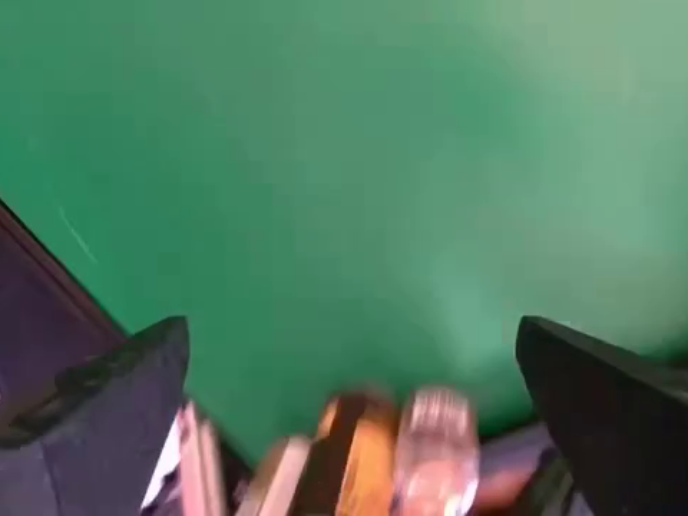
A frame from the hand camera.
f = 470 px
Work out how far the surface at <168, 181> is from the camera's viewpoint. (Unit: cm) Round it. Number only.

25

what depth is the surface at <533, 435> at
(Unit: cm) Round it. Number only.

25

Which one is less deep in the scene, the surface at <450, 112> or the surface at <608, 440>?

surface at <608, 440>

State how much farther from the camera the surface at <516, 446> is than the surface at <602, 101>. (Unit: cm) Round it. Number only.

6

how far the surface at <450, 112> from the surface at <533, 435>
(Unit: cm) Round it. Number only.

17

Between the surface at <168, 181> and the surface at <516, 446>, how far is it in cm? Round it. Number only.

24

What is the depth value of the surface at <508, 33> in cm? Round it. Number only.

19

